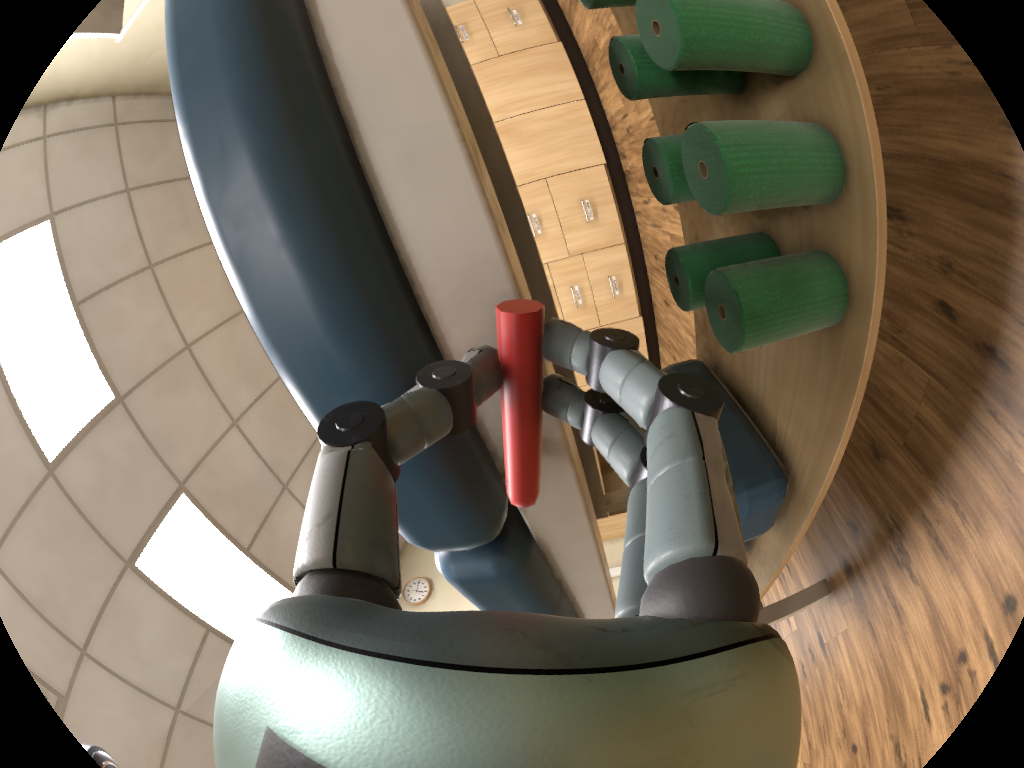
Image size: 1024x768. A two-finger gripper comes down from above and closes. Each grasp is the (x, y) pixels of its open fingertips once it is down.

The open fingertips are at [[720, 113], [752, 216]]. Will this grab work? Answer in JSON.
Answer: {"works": true}

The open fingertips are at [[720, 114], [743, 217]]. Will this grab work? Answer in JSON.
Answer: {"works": true}

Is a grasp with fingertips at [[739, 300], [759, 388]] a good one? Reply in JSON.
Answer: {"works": false, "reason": "finger_hits_object"}

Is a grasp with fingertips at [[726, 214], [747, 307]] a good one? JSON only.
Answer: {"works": false, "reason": "finger_hits_object"}

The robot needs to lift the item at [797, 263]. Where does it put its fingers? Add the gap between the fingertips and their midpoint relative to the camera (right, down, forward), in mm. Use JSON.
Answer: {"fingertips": [[736, 259], [759, 352]], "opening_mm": 90, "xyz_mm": [221, -73, 256]}

